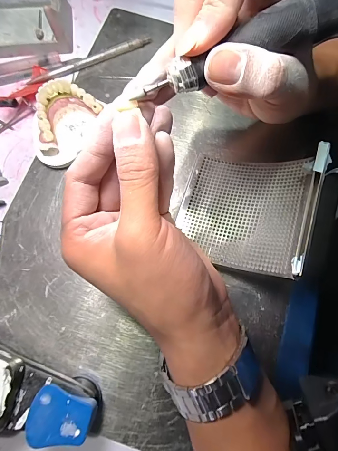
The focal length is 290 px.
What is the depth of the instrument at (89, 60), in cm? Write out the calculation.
Edges: (26, 84), (150, 38)
True size ≈ 14.0 cm
Size in the image = sqrt((150 - 26)^2 + (84 - 38)^2) = 132 px
Depth = focal length * true size / size in the image = 290 * 14.0 / 132 = 30.8 cm
